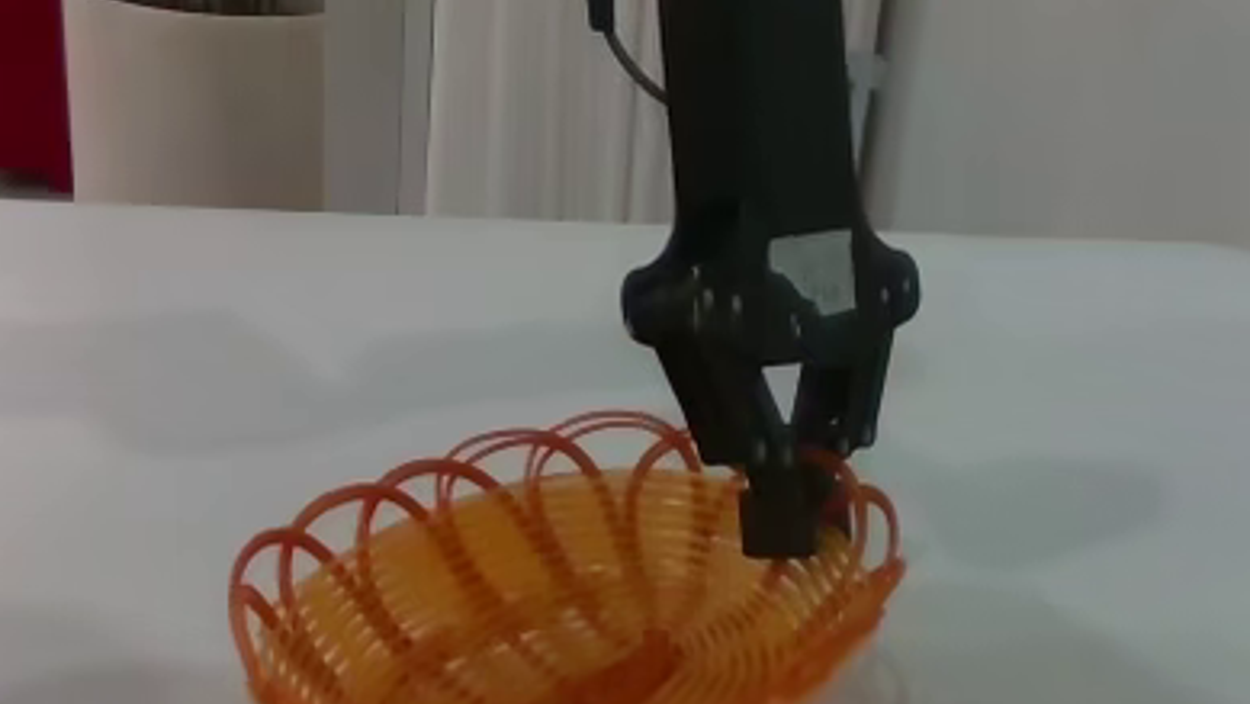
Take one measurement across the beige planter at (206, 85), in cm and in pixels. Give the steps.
Physical size ≈ 32.4 cm
Edge pixels: (69, 85), (322, 85)
Apparent size = 322 − 69 = 253 px
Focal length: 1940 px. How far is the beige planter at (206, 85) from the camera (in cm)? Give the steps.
Depth = focal length × physical size / apparent size = 1940 × 32.4 / 253 = 248.4 cm
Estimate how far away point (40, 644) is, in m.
0.50
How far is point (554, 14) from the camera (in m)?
2.08
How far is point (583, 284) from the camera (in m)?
0.81
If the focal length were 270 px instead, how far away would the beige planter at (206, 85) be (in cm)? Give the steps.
Depth = focal length × physical size / apparent size = 270 × 32.4 / 253 = 34.6 cm
